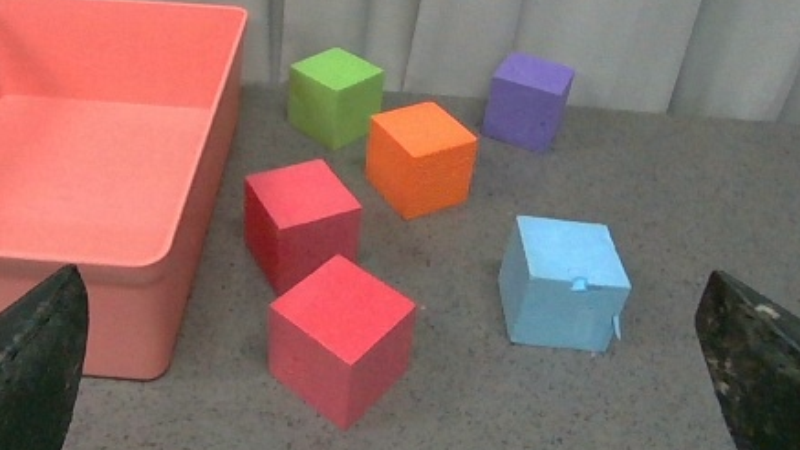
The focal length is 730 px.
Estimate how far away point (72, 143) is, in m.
0.620
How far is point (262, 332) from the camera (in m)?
0.457
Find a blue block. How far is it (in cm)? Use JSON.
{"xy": [562, 277], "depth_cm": 43.0}
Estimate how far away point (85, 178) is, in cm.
58.0
